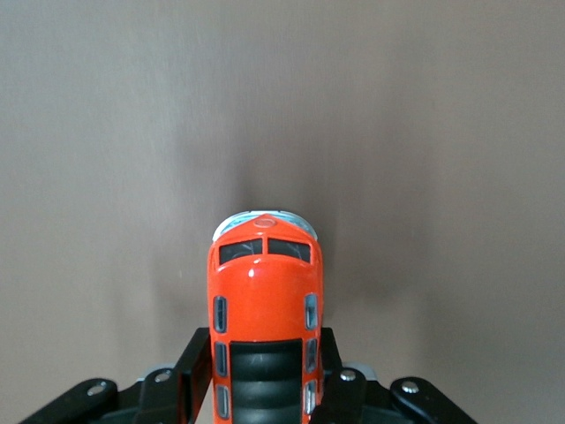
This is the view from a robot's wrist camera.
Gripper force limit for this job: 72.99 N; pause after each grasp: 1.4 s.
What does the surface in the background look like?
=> Plain, smooth and greyish-beige
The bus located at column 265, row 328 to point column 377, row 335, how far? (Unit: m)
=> 0.092 m
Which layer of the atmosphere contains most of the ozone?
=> The stratosphere
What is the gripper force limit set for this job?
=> The gripper force limit is 72.99 N.
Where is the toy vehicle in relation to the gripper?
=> The toy vehicle is between the gripper's two fingers.
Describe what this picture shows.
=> An orange toy vehicle with dark windows and a black panel on top sits between two black gripper fingers. Behind it is a plain greyish-beige surface with soft shadows. Nothing else is clearly in view.
